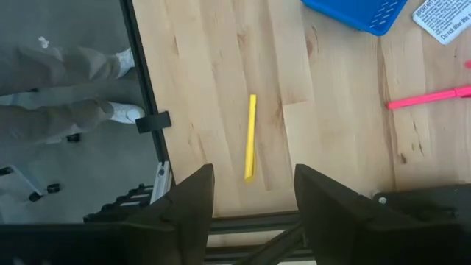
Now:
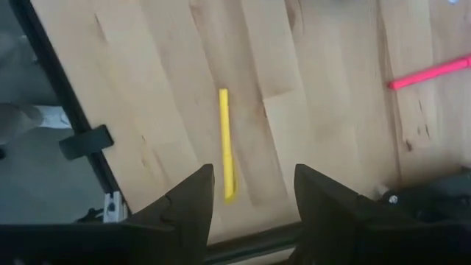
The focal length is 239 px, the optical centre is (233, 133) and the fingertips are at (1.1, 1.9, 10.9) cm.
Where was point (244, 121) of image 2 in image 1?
[266, 120]
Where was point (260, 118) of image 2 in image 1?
[279, 120]
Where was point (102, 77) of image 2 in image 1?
[171, 78]
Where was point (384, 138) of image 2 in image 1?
[381, 150]
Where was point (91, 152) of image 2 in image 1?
[155, 129]
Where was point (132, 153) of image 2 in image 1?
[183, 134]
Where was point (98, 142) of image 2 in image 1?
[160, 123]
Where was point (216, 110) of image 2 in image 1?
[246, 110]
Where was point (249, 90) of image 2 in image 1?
[272, 98]
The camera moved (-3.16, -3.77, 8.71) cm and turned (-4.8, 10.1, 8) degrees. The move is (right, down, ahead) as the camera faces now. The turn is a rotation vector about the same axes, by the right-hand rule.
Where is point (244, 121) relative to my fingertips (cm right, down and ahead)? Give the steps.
Match in image 1: (266, 120)
Lens distortion: small
Corrected for the turn = (266, 120) rotated by (4.8, -10.1, -8) degrees = (220, 98)
Disparity in x = 220 - 244 = -24 px
Pixels from centre = 220 - 233 = -13 px
Depth = (focal length × move right - pixels from centre × move ahead) / disparity = (239 × (-3.16) - (-13) × 8.71) / (-24) = (-755.24 - (-113.23)) / (-24) = -642.01 / (-24) = 26.8 cm
Right of the camera = (x - centre x) × depth / focal length = (244 - 233) × 26.8 / 239 = 1.2 cm
Down from the camera = (y - centre y) × depth / focal length = (121 - 133) × 26.8 / 239 = -1.3 cm
Offset = (right, down, depth) - fingertips = (1.2, -1.3, 26.8) - (1.1, 1.9, 10.9) = (0.1, -3.2, 15.9) cm
Between the fingers? no
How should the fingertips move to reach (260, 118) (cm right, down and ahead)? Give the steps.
Match in image 1: (279, 120)
Lens distortion: small
Corrected for the turn = (279, 120) rotated by (4.8, -10.1, -8) degrees = (233, 97)
Disparity in x = 233 - 260 = -27 px
Pixels from centre = 233 - 233 = 0 px
Depth = (focal length × move right - pixels from centre × move ahead) / disparity = (239 × (-3.16) - 0 × 8.71) / (-27) = (-755.24 - 0) / (-27) = -755.24 / (-27) = 28.0 cm
Right of the camera = (x - centre x) × depth / focal length = (260 - 233) × 28.0 / 239 = 3.2 cm
Down from the camera = (y - centre y) × depth / focal length = (118 - 133) × 28.0 / 239 = -1.8 cm
Offset = (right, down, depth) - fingertips = (3.2, -1.8, 28.0) - (1.1, 1.9, 10.9) = (2.1, -3.7, 17.1) cm
Between the fingers? no
